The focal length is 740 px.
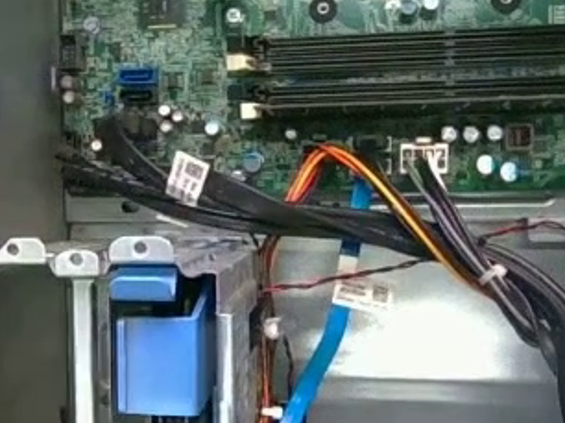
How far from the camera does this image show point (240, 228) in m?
0.271

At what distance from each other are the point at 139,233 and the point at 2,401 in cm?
10.3

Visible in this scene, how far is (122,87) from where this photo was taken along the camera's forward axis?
13.09 inches

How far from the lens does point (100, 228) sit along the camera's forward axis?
0.344 meters

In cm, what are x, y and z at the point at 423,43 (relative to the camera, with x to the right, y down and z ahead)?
(5.8, -7.0, 31.5)

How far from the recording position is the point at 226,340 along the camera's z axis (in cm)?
20.0

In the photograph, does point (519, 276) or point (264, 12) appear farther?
point (264, 12)

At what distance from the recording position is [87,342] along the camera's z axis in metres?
0.194

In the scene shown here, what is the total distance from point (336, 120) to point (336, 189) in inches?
1.17

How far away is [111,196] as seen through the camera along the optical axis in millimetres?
338

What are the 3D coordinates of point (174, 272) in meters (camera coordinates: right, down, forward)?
(-0.029, 0.016, 0.192)

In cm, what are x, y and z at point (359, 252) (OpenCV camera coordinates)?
(2.9, 1.6, 28.7)

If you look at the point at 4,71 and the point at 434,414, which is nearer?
the point at 4,71

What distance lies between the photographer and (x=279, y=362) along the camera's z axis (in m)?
0.303

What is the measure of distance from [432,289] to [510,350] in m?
0.043

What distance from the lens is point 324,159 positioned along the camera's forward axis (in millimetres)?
297

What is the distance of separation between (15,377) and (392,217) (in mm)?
162

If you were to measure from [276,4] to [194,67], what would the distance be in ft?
0.148

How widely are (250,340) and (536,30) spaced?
6.81 inches

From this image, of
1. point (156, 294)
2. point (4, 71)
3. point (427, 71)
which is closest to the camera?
point (156, 294)

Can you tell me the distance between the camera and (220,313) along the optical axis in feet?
0.668

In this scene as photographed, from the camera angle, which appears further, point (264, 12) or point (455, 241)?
point (264, 12)

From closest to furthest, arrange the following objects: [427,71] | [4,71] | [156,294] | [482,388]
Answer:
[156,294]
[4,71]
[427,71]
[482,388]
